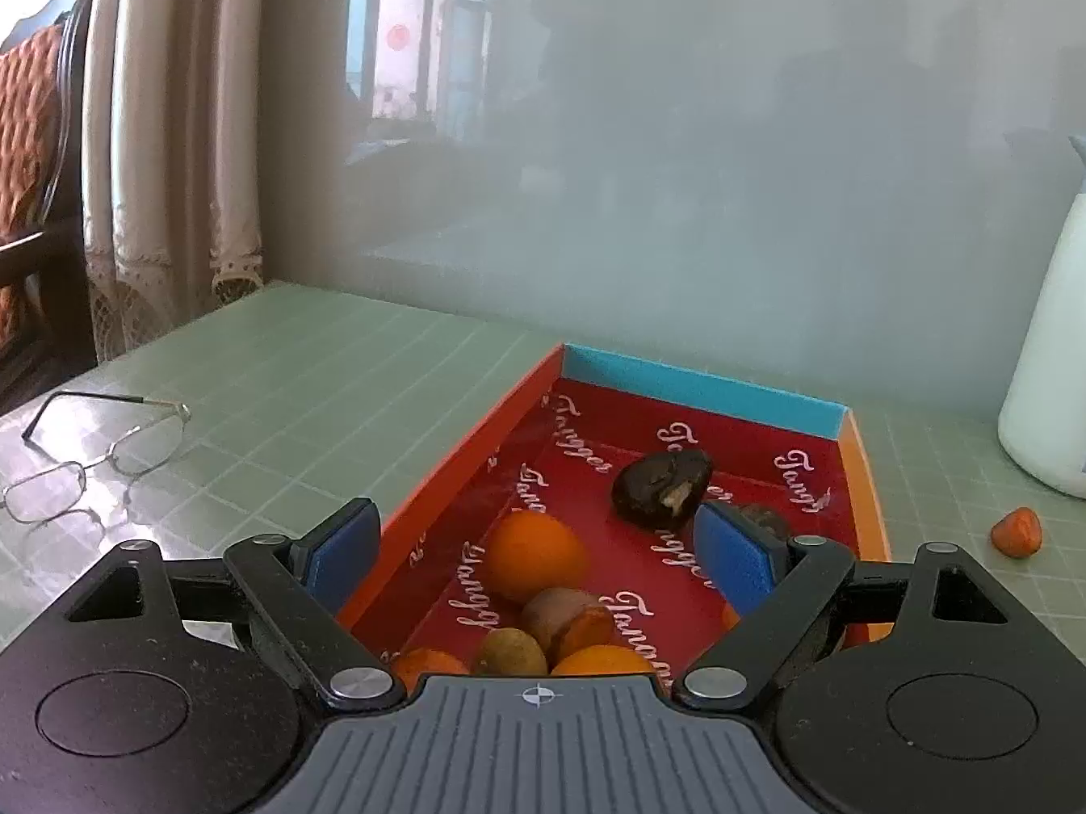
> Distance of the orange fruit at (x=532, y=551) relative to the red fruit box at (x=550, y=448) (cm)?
12.5 centimetres
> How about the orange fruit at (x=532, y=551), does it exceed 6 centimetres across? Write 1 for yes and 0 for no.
0
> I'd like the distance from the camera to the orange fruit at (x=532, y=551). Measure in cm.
21.4 centimetres
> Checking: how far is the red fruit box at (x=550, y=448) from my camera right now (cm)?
33.7 centimetres
